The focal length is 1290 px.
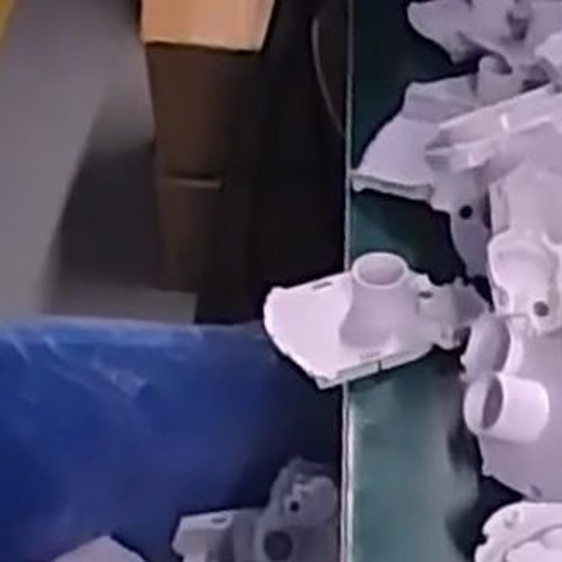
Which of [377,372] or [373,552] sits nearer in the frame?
[373,552]

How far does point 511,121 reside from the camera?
619mm

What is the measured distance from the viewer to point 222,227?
5.275 feet

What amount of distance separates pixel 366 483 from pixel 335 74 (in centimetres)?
58.5

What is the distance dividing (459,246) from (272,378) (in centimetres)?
20.9

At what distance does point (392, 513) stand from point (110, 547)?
437 mm

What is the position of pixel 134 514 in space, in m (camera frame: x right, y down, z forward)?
(-0.101, 0.162, 0.898)

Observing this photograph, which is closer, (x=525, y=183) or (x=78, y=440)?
(x=525, y=183)

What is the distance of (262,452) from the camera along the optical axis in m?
0.863

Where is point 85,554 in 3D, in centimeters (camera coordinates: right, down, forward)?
(-14.3, 20.0, 94.7)

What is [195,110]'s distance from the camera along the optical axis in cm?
150.2

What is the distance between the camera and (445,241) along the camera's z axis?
0.666 m

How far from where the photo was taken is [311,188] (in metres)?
1.463

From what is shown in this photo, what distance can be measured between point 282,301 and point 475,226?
0.357 feet

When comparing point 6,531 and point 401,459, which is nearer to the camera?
point 401,459

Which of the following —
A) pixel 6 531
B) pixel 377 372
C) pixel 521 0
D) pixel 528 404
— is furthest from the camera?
pixel 6 531

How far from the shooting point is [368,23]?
1.004m

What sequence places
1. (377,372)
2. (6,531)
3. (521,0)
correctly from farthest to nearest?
(6,531), (521,0), (377,372)

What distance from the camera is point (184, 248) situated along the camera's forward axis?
1.677m

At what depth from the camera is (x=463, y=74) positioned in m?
0.788

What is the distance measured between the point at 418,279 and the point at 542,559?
7.85 inches

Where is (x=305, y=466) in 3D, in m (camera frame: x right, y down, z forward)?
(0.016, 0.124, 0.858)

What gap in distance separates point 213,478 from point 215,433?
0.121 feet
